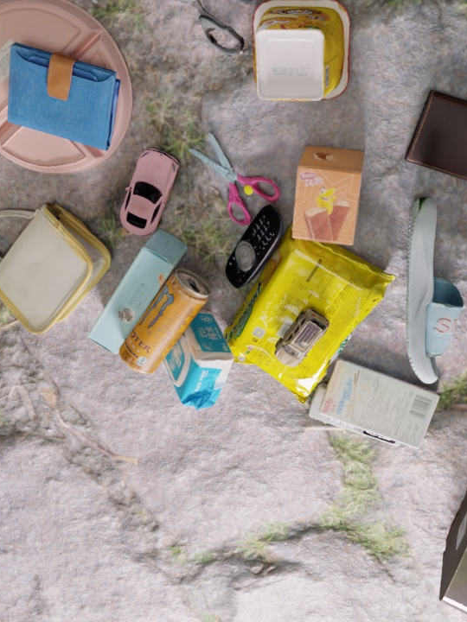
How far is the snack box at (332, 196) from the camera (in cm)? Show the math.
Edge pixels: (332, 147), (322, 242)
Physical span across the line of sight ≈ 11.9 cm
Span in the image = √((332 - 322)² + (242 - 147)²) = 96 px
Focal length ≈ 790 px
Distance = focal length · physical span / span in the image = 790 · 11.9 / 96 = 97.9 cm
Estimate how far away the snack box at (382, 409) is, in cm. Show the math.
Edge pixels: (318, 386), (429, 426)
Physical span across the line of sight ≈ 17.0 cm
Span in the image = √((429 - 318)² + (426 - 386)²) = 118 px
Distance = focal length · physical span / span in the image = 790 · 17.0 / 118 = 113.8 cm
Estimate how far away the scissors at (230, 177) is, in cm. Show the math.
Edge pixels: (207, 132), (269, 202)
Physical span across the line of sight ≈ 12.3 cm
Span in the image = √((269 - 207)² + (202 - 132)²) = 94 px
Distance = focal length · physical span / span in the image = 790 · 12.3 / 94 = 103.4 cm
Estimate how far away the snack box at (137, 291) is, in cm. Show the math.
Edge pixels: (174, 235), (99, 345)
Physical span across the line of sight ≈ 18.4 cm
Span in the image = √((174 - 99)² + (345 - 235)²) = 133 px
Distance = focal length · physical span / span in the image = 790 · 18.4 / 133 = 109.3 cm
